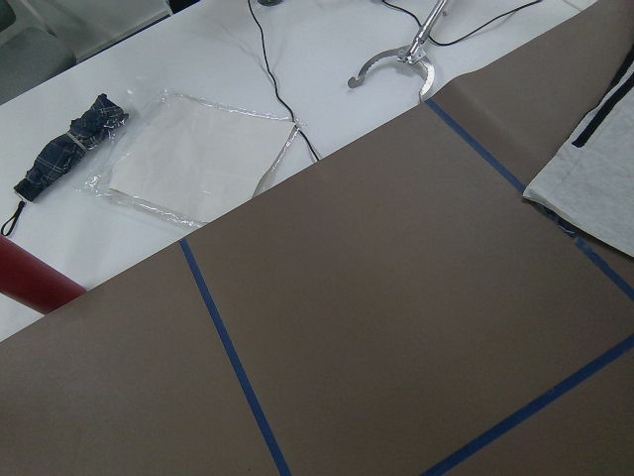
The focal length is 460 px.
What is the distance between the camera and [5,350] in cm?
60.1

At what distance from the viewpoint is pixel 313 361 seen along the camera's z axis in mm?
514

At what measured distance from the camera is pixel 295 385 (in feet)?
1.656

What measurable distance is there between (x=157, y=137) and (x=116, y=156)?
0.085 metres

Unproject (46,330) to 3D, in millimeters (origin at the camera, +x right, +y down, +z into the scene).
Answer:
(-356, 118, 604)

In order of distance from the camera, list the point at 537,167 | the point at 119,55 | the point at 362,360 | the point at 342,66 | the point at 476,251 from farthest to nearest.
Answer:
the point at 119,55
the point at 342,66
the point at 537,167
the point at 476,251
the point at 362,360

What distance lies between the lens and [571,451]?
0.425 m

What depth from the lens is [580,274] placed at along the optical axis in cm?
50.3

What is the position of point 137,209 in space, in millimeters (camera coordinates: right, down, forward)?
(-317, -55, 811)

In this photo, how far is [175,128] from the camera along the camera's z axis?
891mm

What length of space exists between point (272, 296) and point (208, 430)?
165 mm

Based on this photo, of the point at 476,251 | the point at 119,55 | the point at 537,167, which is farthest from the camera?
the point at 119,55

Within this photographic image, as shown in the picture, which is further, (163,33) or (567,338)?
(163,33)

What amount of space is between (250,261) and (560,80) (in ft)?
1.620

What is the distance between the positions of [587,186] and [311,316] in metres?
0.363

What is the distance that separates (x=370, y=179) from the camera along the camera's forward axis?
619mm

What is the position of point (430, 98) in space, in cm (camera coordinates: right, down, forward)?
(16.3, -20.5, 66.7)

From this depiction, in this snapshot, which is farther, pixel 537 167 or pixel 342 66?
pixel 342 66

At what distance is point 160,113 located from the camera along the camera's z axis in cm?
92.1

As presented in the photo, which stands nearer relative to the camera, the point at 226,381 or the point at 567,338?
the point at 567,338

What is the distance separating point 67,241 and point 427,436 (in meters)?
0.676

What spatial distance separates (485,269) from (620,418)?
190mm

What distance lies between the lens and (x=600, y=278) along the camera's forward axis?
0.497 metres
